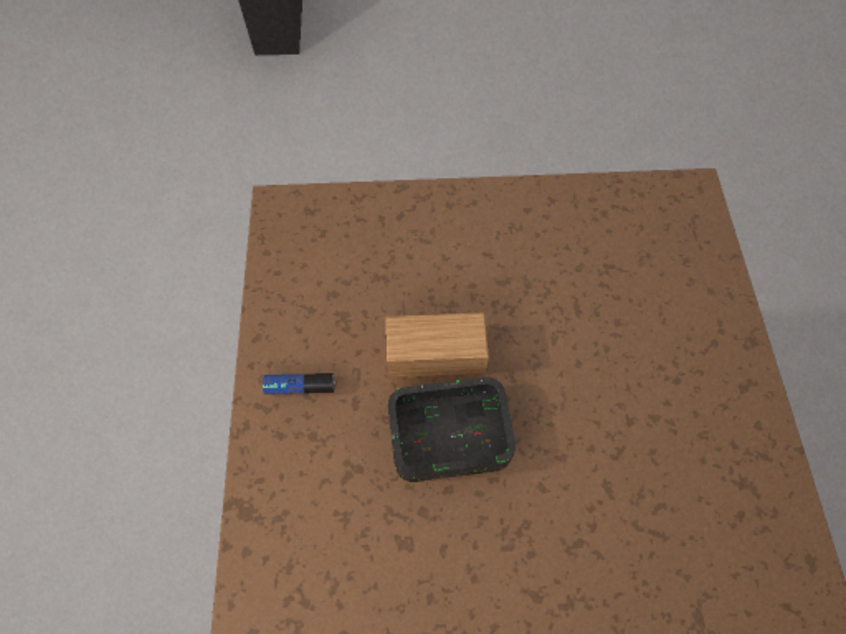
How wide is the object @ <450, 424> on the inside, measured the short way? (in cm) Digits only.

6.5

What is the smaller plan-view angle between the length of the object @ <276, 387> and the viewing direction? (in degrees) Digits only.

89

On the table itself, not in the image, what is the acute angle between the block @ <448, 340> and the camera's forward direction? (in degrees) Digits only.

88

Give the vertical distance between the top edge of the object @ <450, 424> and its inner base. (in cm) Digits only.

2.2

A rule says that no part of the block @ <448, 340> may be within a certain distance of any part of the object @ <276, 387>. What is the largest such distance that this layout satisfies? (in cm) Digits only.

5.0

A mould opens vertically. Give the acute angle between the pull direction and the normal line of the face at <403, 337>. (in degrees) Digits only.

0

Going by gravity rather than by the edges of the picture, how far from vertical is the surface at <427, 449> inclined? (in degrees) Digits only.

90

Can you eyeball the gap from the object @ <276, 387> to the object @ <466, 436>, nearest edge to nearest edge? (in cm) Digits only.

5.4

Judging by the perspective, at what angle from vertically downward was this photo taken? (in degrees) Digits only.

26

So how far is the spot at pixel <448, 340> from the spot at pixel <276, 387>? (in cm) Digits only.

16.4

